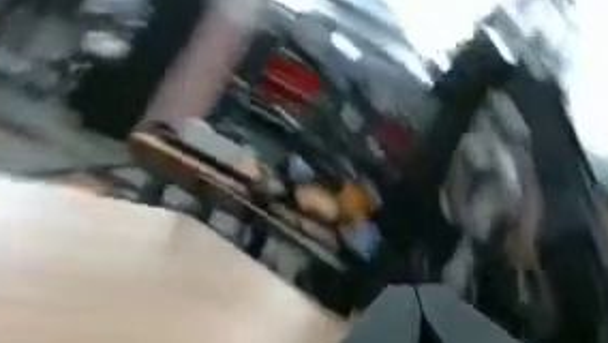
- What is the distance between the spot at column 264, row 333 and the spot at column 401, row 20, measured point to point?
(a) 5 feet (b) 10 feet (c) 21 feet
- b
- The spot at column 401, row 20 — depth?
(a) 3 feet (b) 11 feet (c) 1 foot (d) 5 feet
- b
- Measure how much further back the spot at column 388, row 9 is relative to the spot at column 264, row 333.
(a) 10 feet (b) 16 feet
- a
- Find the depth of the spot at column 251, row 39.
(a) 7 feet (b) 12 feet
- b
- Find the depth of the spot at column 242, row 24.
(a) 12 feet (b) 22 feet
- a
